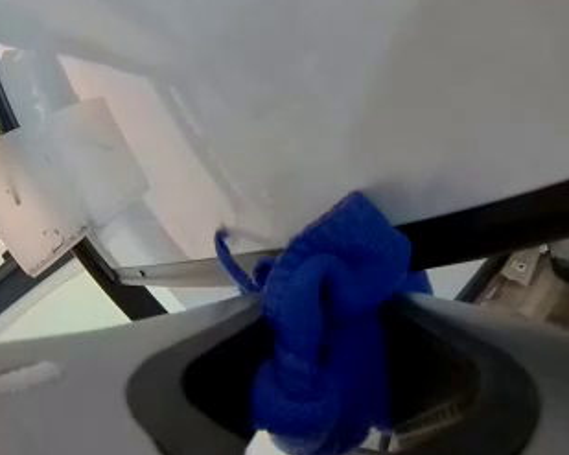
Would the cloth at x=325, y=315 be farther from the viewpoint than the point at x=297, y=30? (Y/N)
Y
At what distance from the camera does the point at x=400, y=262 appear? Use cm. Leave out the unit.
9.7
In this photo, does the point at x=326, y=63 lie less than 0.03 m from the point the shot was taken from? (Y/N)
N
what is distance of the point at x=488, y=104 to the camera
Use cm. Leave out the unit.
5.0
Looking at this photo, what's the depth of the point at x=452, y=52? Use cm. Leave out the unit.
4.7
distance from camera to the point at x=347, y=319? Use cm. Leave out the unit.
10.0
